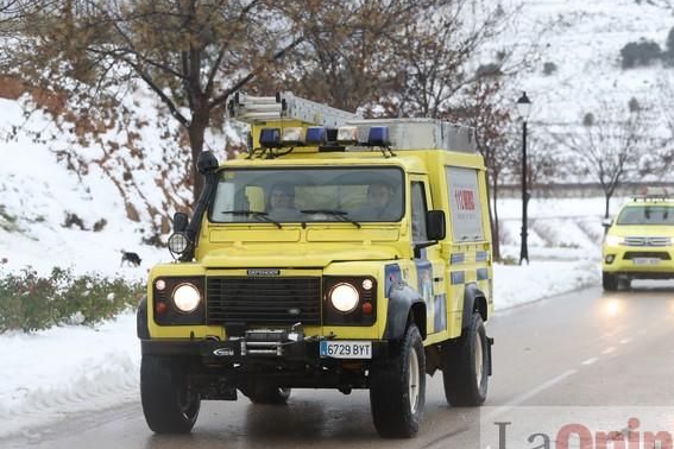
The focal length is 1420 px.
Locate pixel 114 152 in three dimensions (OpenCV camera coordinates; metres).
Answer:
(-5.49, -1.78, 35.30)

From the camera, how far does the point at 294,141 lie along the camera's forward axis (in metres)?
12.0

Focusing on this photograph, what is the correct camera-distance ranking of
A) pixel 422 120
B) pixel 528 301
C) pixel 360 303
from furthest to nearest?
1. pixel 528 301
2. pixel 422 120
3. pixel 360 303

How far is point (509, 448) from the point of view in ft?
33.9

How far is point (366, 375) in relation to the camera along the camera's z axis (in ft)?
35.3

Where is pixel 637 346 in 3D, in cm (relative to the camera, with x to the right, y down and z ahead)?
(388, 157, 1831)

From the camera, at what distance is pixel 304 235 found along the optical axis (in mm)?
11334

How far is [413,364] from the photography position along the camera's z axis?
35.8 feet

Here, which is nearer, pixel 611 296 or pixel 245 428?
pixel 245 428

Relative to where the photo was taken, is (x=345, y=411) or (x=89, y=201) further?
(x=89, y=201)

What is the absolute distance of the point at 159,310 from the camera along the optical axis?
34.9ft

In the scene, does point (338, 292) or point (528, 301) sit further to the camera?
point (528, 301)

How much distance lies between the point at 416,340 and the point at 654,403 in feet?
9.64

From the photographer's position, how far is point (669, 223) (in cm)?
3091

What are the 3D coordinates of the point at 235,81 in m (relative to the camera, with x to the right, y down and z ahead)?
(-1.72, -2.43, 24.20)

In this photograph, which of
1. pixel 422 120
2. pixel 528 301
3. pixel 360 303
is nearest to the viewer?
pixel 360 303

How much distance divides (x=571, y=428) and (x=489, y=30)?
23498mm

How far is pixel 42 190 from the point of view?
3152 centimetres

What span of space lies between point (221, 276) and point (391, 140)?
2.53 metres

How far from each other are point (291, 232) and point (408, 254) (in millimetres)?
947

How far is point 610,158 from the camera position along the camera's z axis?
193 ft

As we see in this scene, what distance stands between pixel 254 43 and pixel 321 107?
30.6 ft

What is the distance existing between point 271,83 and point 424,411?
38.6ft
